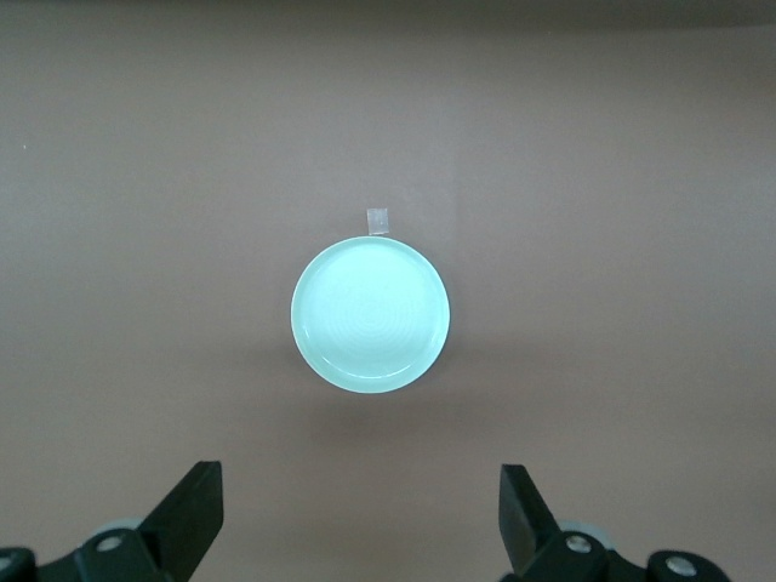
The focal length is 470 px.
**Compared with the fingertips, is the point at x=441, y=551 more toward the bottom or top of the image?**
Bottom.

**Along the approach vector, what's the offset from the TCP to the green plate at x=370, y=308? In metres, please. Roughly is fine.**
0.41 metres.

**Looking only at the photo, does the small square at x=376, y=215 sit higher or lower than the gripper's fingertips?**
Higher.

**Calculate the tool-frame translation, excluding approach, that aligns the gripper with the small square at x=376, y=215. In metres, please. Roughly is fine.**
0.01 metres to the left and 0.12 metres up.

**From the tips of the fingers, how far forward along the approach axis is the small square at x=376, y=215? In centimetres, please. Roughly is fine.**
41 centimetres.

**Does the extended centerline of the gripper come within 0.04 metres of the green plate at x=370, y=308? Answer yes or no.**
Yes.

